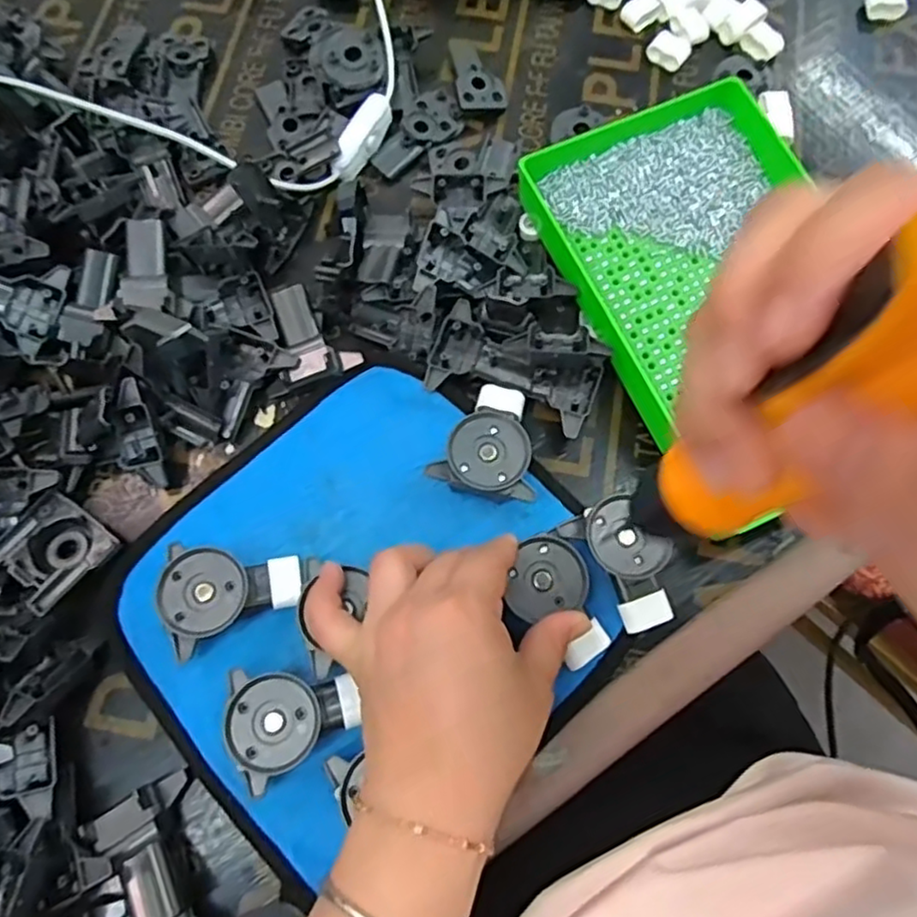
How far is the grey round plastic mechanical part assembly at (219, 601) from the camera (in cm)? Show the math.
Endpoints: (155, 596), (300, 596)
Actual span ≈ 7.3 cm
Apparent span = 300 - 155 = 145 px
Focal length ≈ 670 px
Distance from the camera = focal length · actual span / apparent span = 670 · 7.3 / 145 = 33.7 cm
